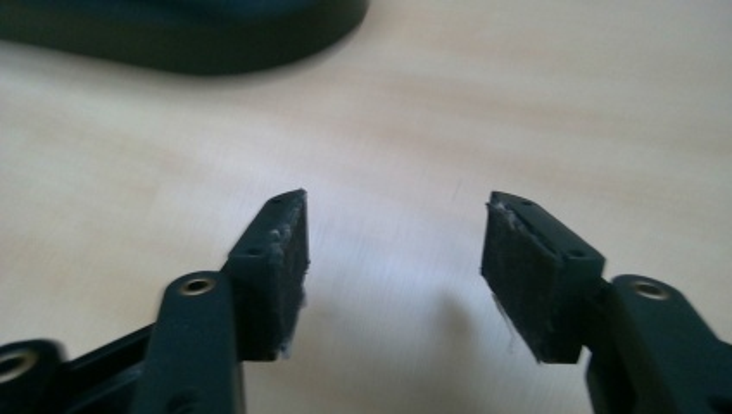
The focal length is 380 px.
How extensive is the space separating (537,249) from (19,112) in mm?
207

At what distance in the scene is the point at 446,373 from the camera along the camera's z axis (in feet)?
0.344

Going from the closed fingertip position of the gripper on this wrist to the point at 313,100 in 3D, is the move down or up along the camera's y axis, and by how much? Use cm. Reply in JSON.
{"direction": "up", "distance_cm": 5.2}

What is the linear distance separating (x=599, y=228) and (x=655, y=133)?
5.8cm

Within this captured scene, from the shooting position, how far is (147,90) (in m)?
0.168

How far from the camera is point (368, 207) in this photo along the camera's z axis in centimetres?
13.4

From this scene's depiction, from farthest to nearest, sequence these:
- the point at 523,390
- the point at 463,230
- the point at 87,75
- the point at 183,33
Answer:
the point at 87,75, the point at 183,33, the point at 463,230, the point at 523,390

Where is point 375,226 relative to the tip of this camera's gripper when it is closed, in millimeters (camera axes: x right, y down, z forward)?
(-5, 0, 17)

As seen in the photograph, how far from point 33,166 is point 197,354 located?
146 millimetres

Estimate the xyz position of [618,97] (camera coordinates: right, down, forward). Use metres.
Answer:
(0.112, -0.048, 0.164)

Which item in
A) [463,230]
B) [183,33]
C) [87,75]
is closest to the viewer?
[463,230]

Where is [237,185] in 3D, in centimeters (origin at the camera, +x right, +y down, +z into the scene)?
(-4.8, -0.8, 14.0)

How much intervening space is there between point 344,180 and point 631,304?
0.098 meters

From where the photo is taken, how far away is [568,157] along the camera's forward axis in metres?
0.146

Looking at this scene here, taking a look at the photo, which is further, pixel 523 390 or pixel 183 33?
pixel 183 33

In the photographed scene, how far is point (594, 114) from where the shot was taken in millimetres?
159

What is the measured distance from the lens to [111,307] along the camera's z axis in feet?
0.376

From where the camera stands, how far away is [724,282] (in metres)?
0.120

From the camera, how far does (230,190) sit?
0.455 ft

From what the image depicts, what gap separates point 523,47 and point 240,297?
0.179 metres

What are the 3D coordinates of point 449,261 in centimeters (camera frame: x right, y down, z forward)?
(2.8, 1.8, 12.3)

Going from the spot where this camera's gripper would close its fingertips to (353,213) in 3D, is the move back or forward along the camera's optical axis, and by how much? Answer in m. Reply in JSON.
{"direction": "forward", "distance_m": 0.020}

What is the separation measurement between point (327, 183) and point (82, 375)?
94 millimetres

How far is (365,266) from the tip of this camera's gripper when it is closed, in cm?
1.8

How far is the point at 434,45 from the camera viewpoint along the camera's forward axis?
0.600 feet

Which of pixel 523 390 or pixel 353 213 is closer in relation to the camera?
pixel 523 390

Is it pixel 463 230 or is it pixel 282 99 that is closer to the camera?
pixel 463 230
